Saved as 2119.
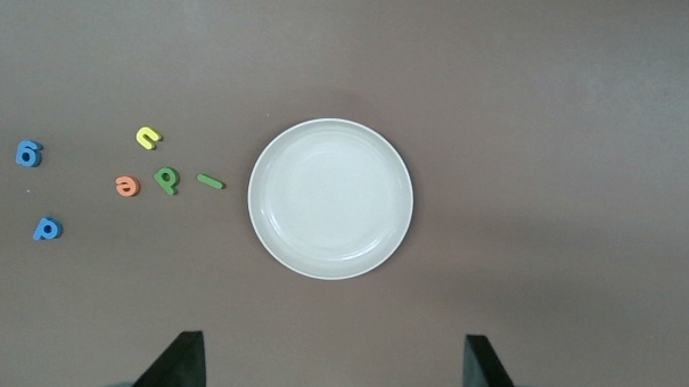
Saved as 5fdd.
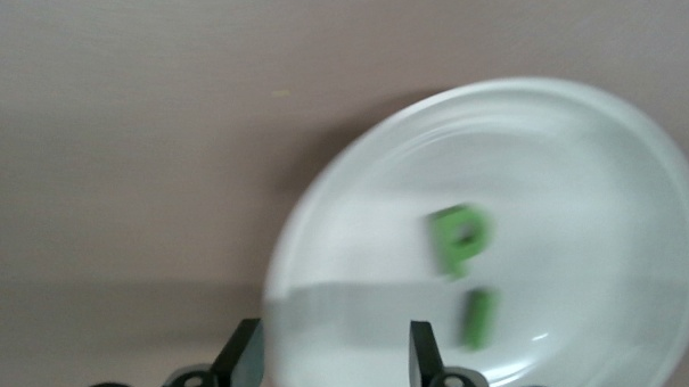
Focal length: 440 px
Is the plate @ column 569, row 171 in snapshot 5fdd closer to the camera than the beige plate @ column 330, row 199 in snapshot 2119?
Yes.
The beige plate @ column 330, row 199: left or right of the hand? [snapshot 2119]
Left.
